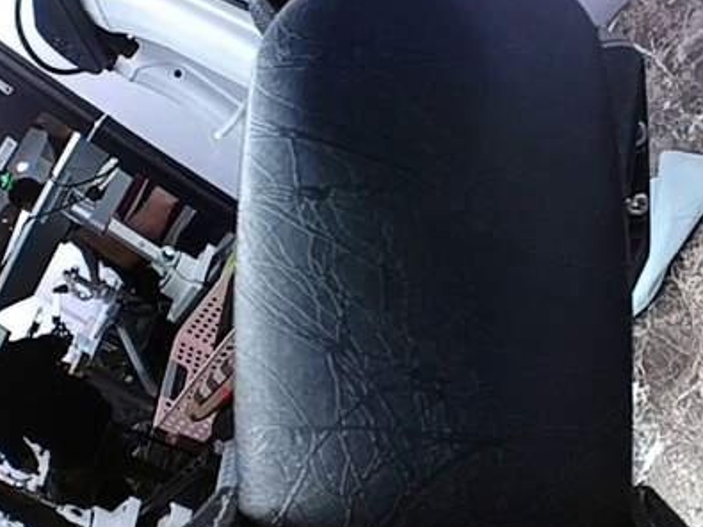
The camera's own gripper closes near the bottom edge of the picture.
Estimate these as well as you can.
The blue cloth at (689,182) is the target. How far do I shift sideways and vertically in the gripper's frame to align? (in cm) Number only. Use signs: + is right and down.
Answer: 16.2, 5.4
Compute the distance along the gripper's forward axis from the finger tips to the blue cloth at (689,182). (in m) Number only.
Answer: 0.278
